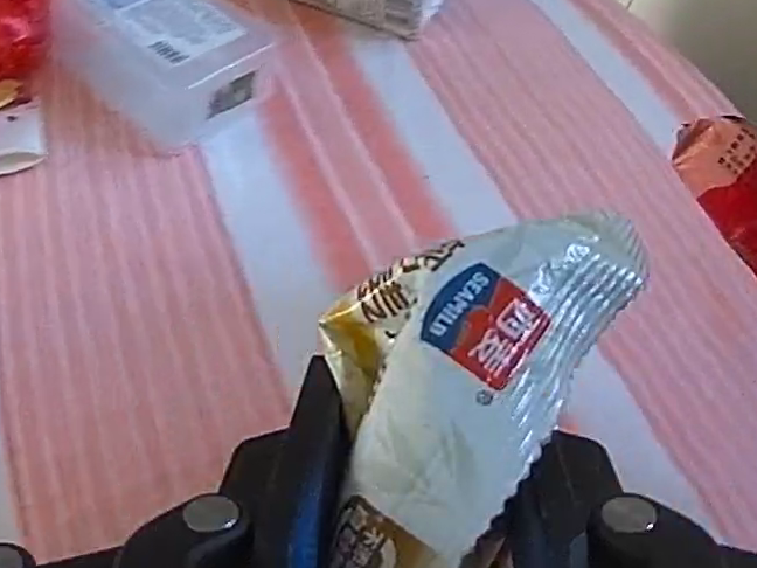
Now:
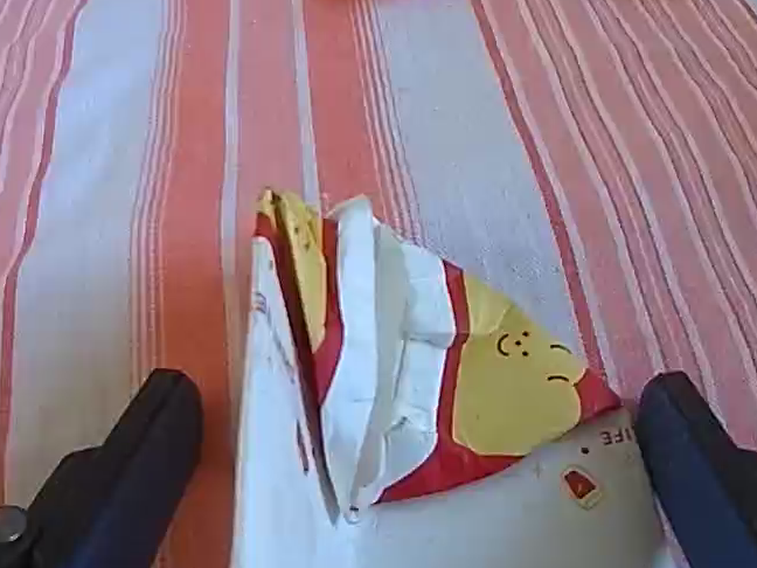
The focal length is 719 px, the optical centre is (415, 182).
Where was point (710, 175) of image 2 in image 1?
[113, 314]
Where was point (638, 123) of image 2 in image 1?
[71, 276]
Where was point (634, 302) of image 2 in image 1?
[37, 406]
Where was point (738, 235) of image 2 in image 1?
[121, 359]
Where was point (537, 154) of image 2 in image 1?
out of view
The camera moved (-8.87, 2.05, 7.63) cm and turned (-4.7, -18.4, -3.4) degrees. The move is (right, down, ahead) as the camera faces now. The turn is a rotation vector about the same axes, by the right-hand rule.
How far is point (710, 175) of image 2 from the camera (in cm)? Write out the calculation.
Same point in image 1: (113, 314)
Lens distortion: too large to triangulate
Depth by eye ≈ 14.7 cm
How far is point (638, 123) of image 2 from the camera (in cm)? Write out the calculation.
Same point in image 1: (71, 276)
Lens distortion: too large to triangulate
Depth by eye ≈ 15.6 cm
